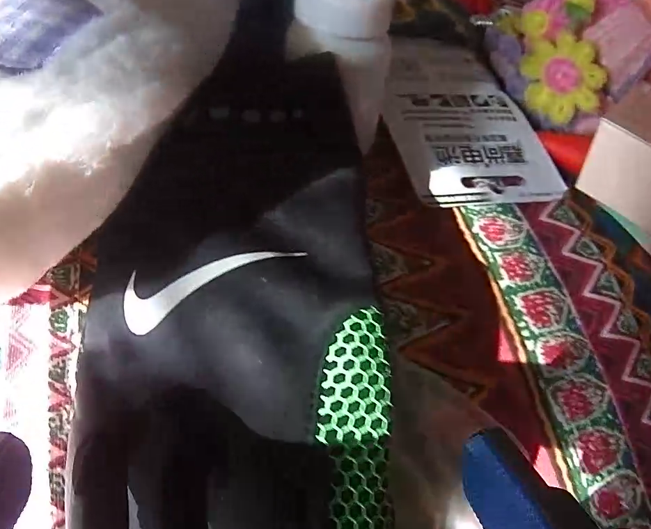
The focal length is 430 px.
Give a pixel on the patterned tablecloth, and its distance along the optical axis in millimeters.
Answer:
[599,367], 150 millimeters

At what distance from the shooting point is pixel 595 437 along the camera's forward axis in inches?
5.22

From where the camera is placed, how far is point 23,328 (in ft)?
0.420

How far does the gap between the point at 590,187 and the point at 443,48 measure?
5.10 inches

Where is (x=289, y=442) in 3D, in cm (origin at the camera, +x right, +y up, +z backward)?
(-0.7, -4.0, -9.3)

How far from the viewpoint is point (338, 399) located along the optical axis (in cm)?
9.8

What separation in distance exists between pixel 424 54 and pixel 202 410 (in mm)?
239

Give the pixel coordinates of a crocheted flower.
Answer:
(564, 78)

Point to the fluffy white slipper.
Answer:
(22,117)

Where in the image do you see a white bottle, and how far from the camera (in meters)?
(344, 24), 0.152 meters

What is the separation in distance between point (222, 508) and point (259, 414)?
0.024 meters

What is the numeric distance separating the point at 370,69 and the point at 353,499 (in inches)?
6.07

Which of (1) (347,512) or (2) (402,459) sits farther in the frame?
(2) (402,459)

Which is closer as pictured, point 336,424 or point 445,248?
point 336,424

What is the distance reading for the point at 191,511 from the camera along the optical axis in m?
0.086

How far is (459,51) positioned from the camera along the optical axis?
0.817 ft

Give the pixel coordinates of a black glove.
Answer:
(236, 367)

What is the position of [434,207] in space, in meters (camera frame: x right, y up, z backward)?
(0.047, 0.024, -0.184)

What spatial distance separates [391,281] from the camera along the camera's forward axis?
0.522 ft

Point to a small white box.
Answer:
(643, 163)

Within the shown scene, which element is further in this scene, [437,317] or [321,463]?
[437,317]

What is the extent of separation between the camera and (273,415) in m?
0.096

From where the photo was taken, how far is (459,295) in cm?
16.0
